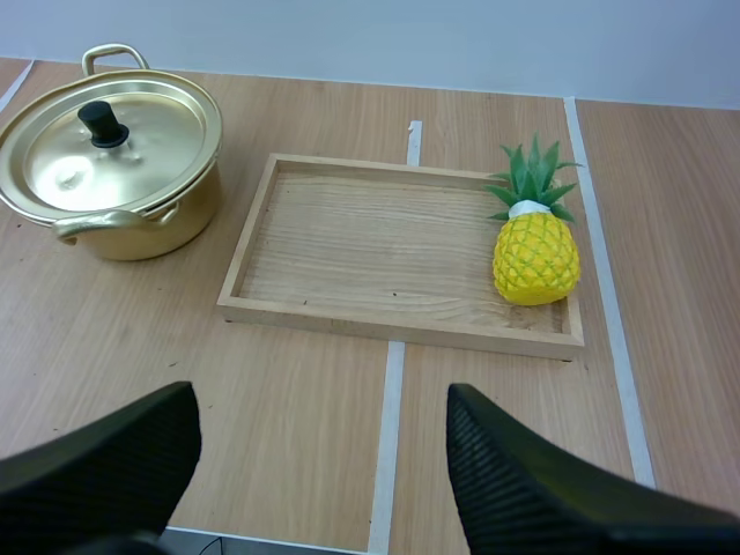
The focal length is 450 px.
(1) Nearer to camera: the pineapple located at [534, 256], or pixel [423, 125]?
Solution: The pineapple located at [534, 256]
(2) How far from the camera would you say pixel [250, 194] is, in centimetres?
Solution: 41.2 cm
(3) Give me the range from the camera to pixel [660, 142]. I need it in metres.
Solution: 0.448 m
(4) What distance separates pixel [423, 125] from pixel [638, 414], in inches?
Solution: 12.8 in
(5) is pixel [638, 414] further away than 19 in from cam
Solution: No
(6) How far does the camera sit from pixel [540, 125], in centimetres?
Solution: 46.3 cm
